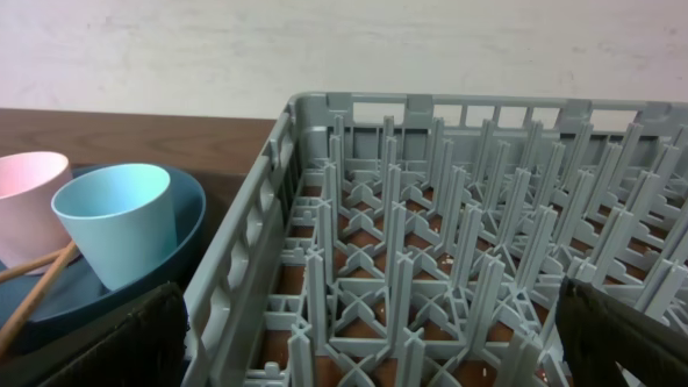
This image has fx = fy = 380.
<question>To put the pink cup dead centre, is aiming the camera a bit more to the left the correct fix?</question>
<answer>Yes</answer>
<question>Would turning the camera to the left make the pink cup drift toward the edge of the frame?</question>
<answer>No</answer>
